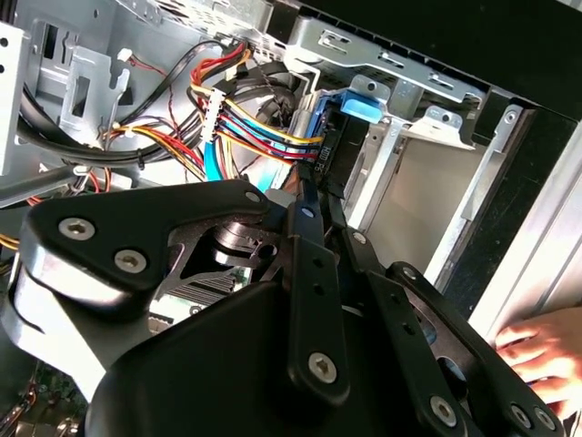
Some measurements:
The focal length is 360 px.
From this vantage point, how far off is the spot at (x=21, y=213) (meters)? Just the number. 0.316
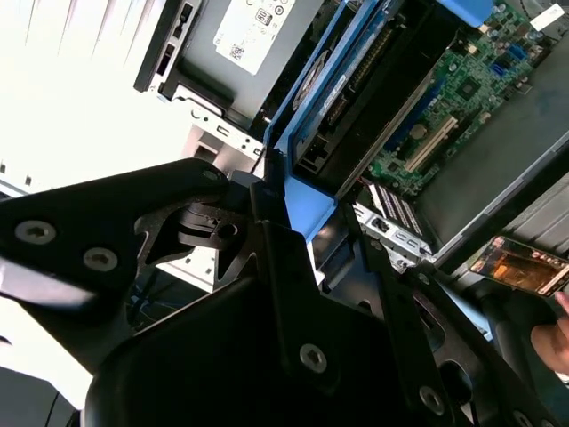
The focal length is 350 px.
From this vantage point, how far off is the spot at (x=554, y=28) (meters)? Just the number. 0.393
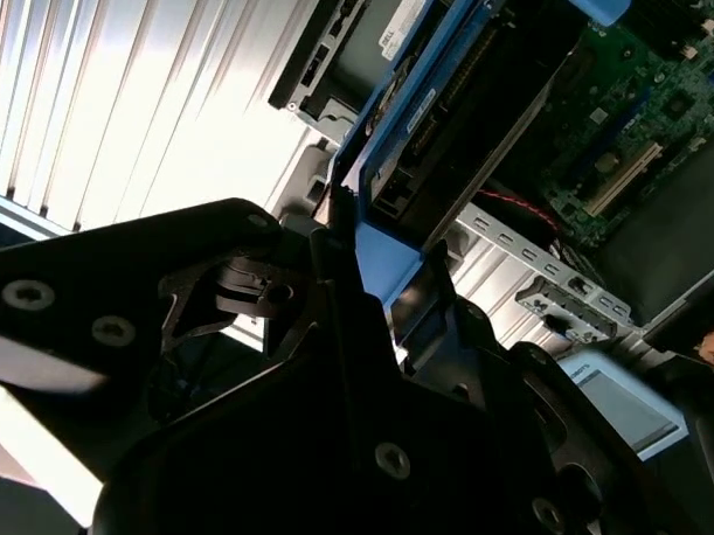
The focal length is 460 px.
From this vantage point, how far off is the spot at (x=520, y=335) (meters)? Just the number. 0.585
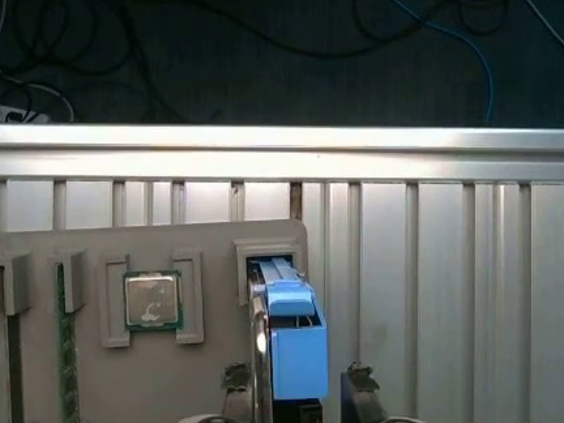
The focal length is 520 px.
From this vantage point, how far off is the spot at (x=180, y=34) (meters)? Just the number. 1.110
